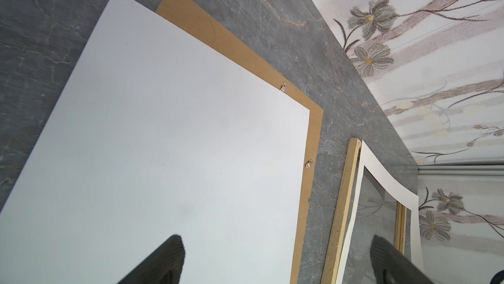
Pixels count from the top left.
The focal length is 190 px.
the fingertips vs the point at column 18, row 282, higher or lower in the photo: Higher
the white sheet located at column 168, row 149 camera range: 20.5 cm
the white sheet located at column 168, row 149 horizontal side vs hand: Left
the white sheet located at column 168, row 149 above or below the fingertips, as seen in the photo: Above
